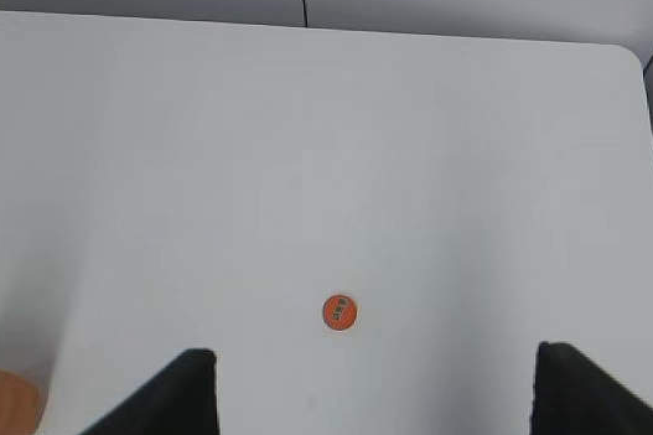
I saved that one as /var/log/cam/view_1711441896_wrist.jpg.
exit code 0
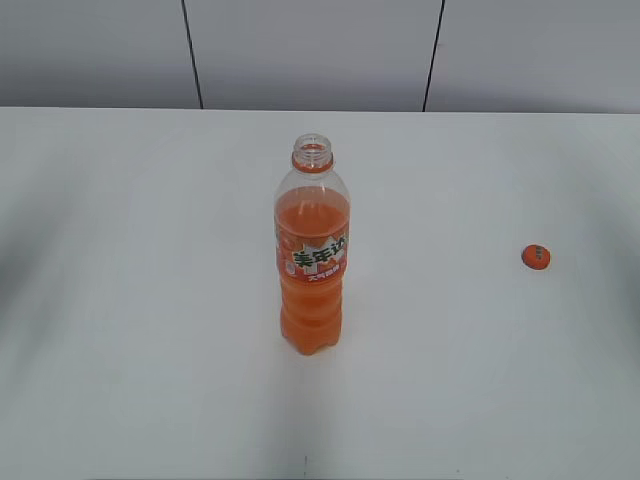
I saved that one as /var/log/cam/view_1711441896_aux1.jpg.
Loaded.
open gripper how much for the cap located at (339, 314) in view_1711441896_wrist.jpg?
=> Roughly 0.030 m.
